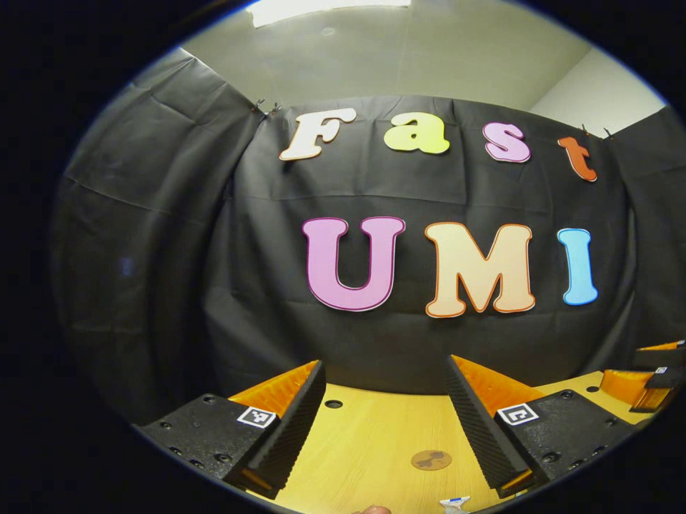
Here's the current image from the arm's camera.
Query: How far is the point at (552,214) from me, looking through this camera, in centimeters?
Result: approximately 50.8 cm
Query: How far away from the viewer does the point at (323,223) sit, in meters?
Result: approximately 0.699 m
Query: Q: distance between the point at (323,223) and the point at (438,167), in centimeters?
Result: approximately 44.0 cm
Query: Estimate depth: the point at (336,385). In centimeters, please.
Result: approximately 67.7 cm
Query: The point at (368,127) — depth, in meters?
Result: approximately 0.806 m
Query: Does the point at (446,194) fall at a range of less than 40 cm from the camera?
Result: no
